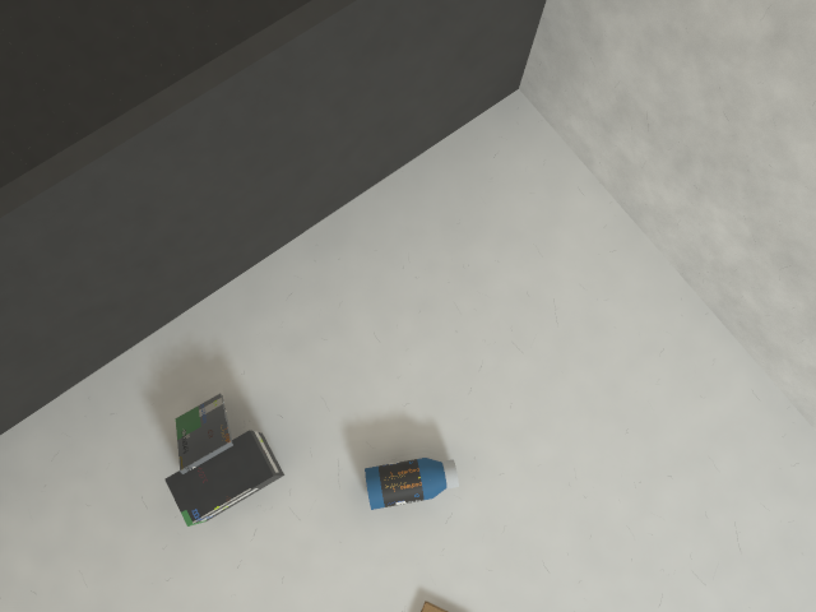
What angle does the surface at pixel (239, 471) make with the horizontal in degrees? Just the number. 0
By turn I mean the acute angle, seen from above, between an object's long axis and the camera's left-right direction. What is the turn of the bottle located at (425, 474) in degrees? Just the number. 10
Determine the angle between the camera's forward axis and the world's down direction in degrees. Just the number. 14
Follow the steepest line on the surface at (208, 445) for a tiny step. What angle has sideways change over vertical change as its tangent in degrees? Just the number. 43
